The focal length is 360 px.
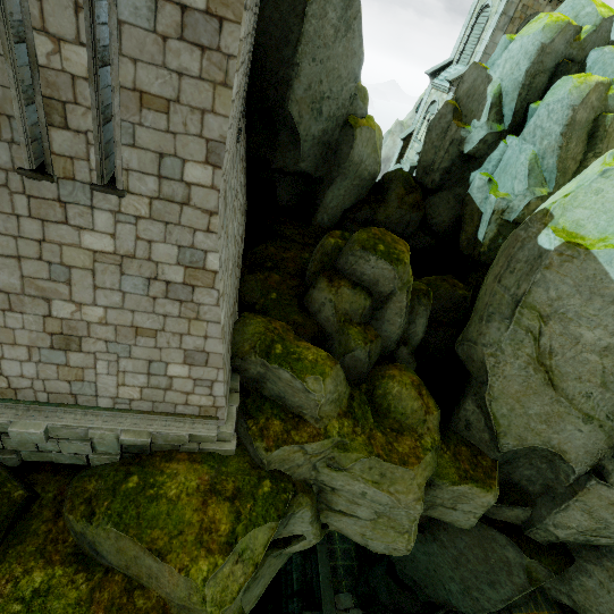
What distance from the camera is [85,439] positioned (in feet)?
25.0

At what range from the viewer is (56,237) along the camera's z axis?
5.93 m

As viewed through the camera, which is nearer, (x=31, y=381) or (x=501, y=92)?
(x=31, y=381)

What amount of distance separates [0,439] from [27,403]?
0.97 meters

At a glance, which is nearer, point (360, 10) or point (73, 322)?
point (73, 322)

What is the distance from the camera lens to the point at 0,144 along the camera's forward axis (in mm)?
5201

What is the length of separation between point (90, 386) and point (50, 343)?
3.79ft

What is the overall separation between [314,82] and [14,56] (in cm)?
1047

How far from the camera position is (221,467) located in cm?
823

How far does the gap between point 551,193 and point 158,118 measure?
1434 cm

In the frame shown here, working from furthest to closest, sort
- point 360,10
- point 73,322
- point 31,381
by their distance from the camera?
point 360,10, point 31,381, point 73,322

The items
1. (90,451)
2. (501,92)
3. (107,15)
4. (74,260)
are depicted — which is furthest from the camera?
(501,92)

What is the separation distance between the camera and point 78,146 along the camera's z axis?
17.4ft

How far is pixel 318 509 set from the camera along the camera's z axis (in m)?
9.39

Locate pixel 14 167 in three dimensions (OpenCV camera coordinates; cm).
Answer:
(-429, -203, 539)

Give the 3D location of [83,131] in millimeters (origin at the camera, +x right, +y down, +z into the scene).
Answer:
(-3154, -2470, 5206)

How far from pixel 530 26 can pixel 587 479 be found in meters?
15.6

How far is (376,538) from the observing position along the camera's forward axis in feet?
30.5

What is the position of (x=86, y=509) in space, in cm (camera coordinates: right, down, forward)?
(-438, 403, 710)

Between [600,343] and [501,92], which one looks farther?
[501,92]

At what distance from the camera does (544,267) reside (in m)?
8.86

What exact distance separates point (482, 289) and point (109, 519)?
1096 cm

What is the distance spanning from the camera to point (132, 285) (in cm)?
646
